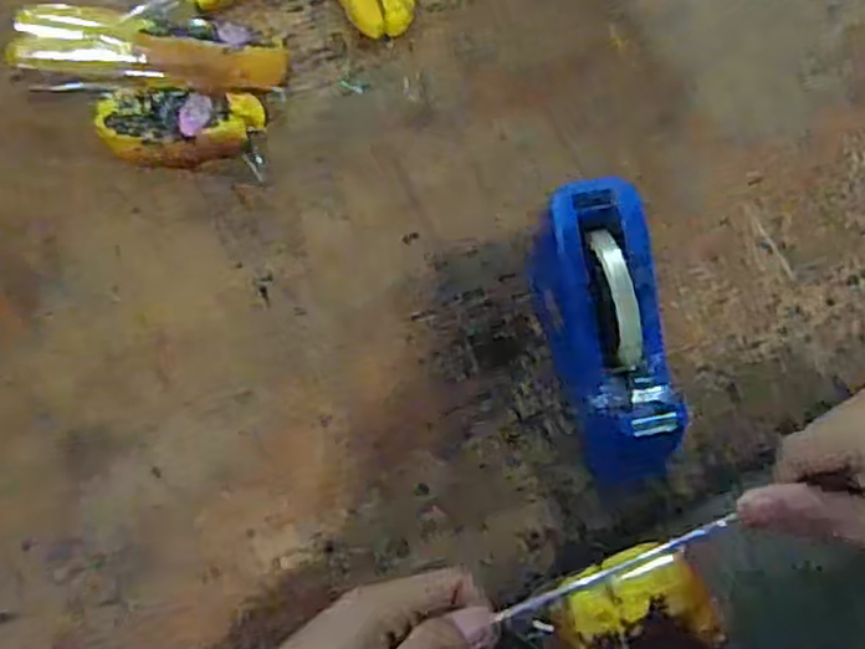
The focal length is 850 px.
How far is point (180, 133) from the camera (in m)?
0.681
